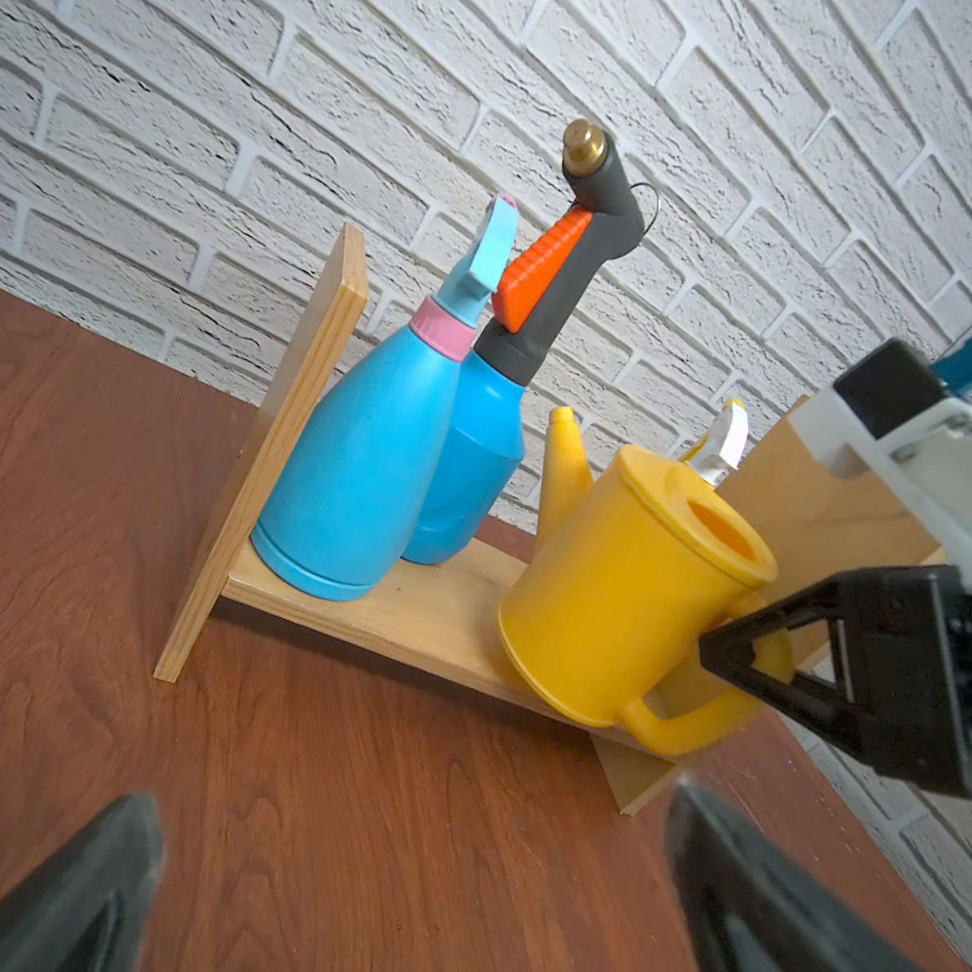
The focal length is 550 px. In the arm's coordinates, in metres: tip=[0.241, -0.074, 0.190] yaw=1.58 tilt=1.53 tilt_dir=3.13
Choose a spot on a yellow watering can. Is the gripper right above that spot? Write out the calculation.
Yellow watering can: at (619, 587)
Where the gripper would land: below the picture
Error right in the picture ≈ 0.132 m
Error up in the picture ≈ 0.166 m
Picture right, in the arm's axes = (cos(yaw), sin(yaw)) = (cos(1.58), sin(1.58)) = (-0.009, 1.000)
Picture up, in the arm's axes = (-sin(yaw), cos(yaw)) = (-1.000, -0.009)
Move = error right × picture right + error up × picture up = 0.132 × (-0.009, 1.000) + 0.166 × (-1.000, -0.009) = (-0.167, 0.131) m
Target = tip + move = (0.241, -0.074) + (-0.167, 0.131) = (0.074, 0.057) m
Distance to move = √((-0.167)² + 0.131²) = 0.212 m
Lined up (within 0.02 m)? 0.212 ≥ 0.02, so no
